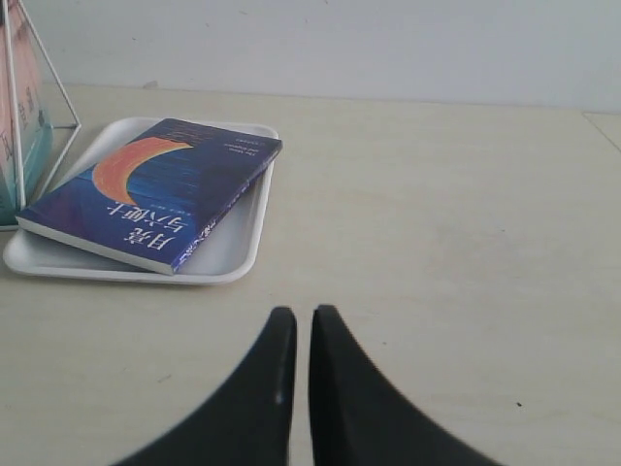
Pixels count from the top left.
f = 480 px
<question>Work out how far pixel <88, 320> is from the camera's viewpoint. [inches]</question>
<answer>13.1 in</answer>
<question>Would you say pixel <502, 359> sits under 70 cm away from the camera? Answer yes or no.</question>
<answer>yes</answer>
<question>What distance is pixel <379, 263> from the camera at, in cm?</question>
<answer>39.1 cm</answer>
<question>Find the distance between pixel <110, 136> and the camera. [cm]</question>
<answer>53.2 cm</answer>
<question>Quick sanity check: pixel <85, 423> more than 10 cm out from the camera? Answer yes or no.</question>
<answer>yes</answer>
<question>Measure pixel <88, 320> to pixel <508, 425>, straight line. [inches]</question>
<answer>10.9 in</answer>
